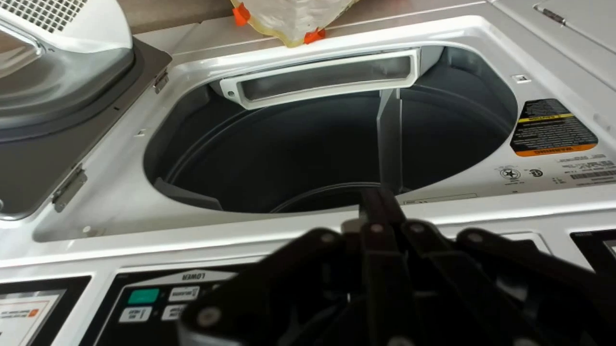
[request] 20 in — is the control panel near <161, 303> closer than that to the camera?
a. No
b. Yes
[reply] b
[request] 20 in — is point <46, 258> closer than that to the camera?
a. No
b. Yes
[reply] b
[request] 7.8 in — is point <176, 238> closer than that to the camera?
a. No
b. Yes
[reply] a
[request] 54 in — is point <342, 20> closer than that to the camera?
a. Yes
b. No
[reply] a
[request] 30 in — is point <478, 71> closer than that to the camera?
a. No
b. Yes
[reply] b
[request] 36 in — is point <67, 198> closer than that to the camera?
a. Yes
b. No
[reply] a
